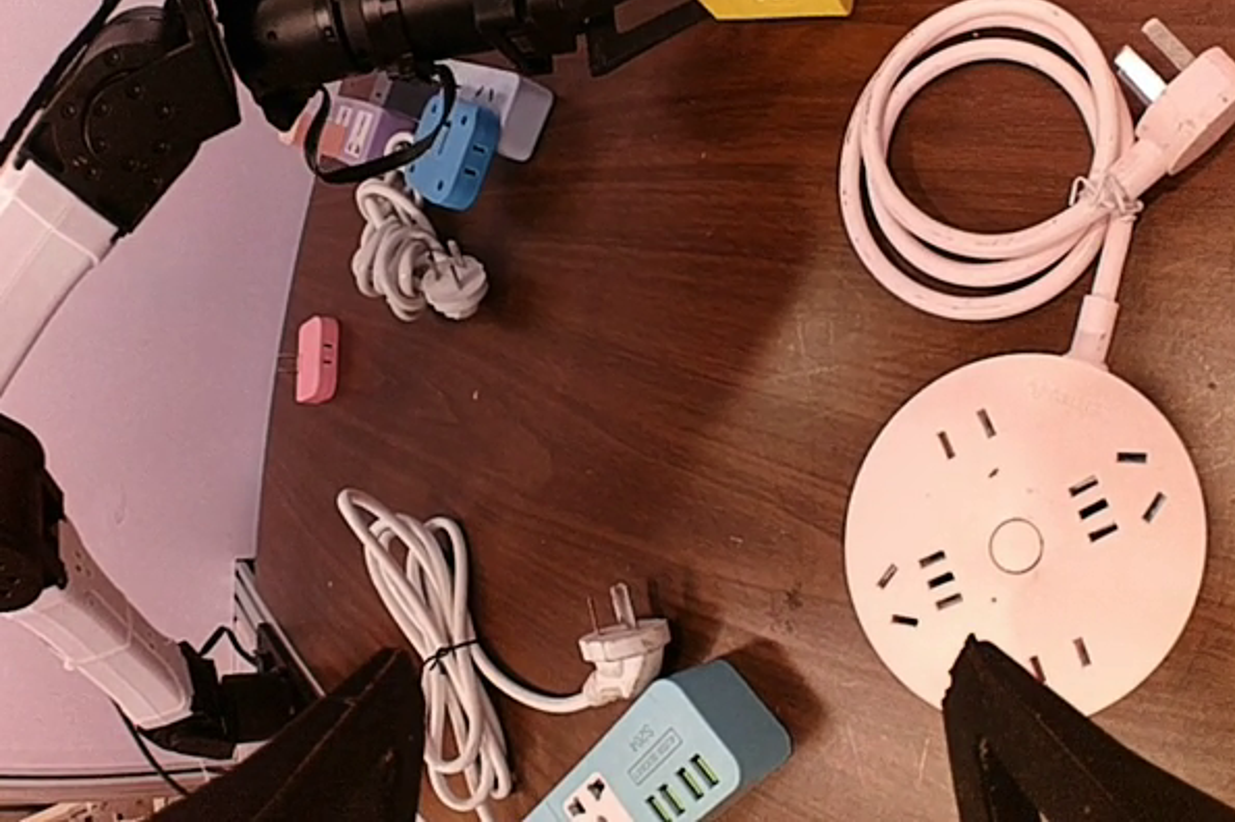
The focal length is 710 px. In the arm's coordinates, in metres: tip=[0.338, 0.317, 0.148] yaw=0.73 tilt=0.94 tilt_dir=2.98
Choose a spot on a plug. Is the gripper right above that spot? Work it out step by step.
Plug: pixel (625, 654)
Going straight down, the gripper lands at: (943, 598)
Gap right in the image ≈ -0.117 m
Gap up in the image ≈ -0.027 m
Image right, in the arm's axes = (cos(yaw), sin(yaw)) = (cos(0.73), sin(0.73)) = (0.745, 0.667)
Image up, in the arm's axes = (-sin(yaw), cos(yaw)) = (-0.667, 0.745)
Move = gap right * image right + gap up * image up = -0.117 * (0.745, 0.667) + (-0.027) * (-0.667, 0.745) = (-0.069, -0.098) m
Target = tip + move = (0.338, 0.317) + (-0.069, -0.098) = (0.269, 0.219) m
Distance to move = sqrt((-0.069)^2 + (-0.098)^2) = 0.120 m
Lined up (within 0.02 m)? 0.120 >= 0.02, so no
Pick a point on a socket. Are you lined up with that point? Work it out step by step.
Socket: pixel (1026, 509)
Going straight down, the gripper lands at: (943, 598)
Gap right in the image ≈ 0.024 m
Gap up in the image ≈ 0.022 m
Image right, in the arm's axes = (cos(yaw), sin(yaw)) = (cos(0.73), sin(0.73)) = (0.745, 0.667)
Image up, in the arm's axes = (-sin(yaw), cos(yaw)) = (-0.667, 0.745)
Move = gap right * image right + gap up * image up = 0.024 * (0.745, 0.667) + 0.022 * (-0.667, 0.745) = (0.003, 0.032) m
Target = tip + move = (0.338, 0.317) + (0.003, 0.032) = (0.341, 0.349) m
Distance to move = sqrt(0.003^2 + 0.032^2) = 0.032 m
Lined up (within 0.02 m)? 0.032 >= 0.02, so no
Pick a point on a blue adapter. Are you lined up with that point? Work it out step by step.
Blue adapter: pixel (698, 740)
Going straight down, the gripper lands at: (943, 598)
Gap right in the image ≈ -0.086 m
Gap up in the image ≈ -0.054 m
Image right, in the arm's axes = (cos(yaw), sin(yaw)) = (cos(0.73), sin(0.73)) = (0.745, 0.667)
Image up, in the arm's axes = (-sin(yaw), cos(yaw)) = (-0.667, 0.745)
Move = gap right * image right + gap up * image up = -0.086 * (0.745, 0.667) + (-0.054) * (-0.667, 0.745) = (-0.028, -0.098) m
Target = tip + move = (0.338, 0.317) + (-0.028, -0.098) = (0.310, 0.219) m
Distance to move = sqrt((-0.028)^2 + (-0.098)^2) = 0.102 m
Lined up (within 0.02 m)? 0.102 >= 0.02, so no
